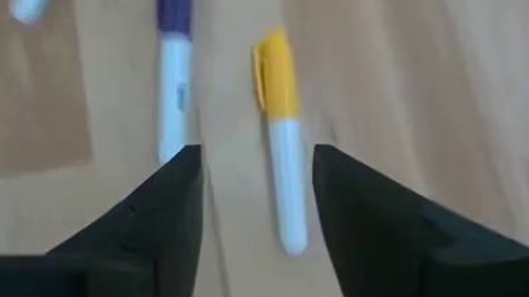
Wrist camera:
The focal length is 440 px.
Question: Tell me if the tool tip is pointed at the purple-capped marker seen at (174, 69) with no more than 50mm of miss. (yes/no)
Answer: Yes.

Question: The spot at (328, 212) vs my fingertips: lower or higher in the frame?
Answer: The spot at (328, 212) is lower in the frame.

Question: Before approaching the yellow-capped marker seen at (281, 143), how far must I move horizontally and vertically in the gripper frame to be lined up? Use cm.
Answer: Shift 1.5cm to the right and 2.6cm down.

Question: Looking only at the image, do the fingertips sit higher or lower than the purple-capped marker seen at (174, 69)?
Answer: In the image, the fingertips appear lower than the purple-capped marker seen at (174, 69).

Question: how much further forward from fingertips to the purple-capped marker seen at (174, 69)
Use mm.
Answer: The purple-capped marker seen at (174, 69): 68mm.

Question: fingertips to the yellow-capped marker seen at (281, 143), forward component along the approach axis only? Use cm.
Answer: Close to 5.8cm.

